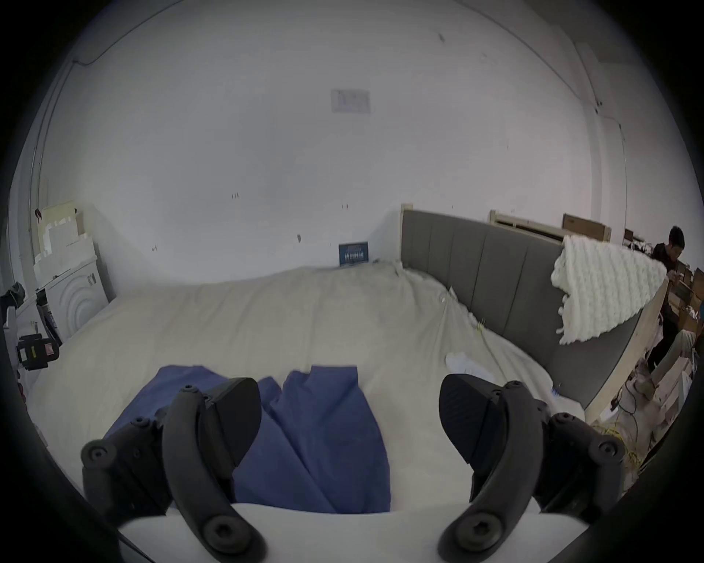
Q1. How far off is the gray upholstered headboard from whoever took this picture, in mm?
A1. 480 mm

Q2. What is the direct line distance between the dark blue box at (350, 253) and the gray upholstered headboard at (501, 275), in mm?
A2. 875 mm

